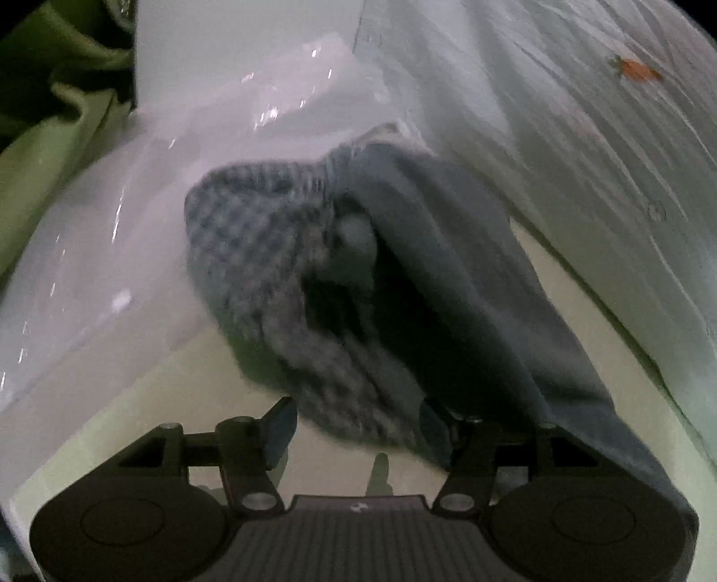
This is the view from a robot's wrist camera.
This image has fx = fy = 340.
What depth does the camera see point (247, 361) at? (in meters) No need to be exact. Approximately 0.22 meters.
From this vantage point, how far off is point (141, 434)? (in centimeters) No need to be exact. Approximately 17 centimeters.
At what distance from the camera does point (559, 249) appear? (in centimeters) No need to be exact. Approximately 41 centimeters.
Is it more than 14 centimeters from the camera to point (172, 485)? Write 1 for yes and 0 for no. 0
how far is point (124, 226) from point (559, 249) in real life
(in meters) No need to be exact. Approximately 0.52 meters.
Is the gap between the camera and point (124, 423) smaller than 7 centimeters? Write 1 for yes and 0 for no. 0
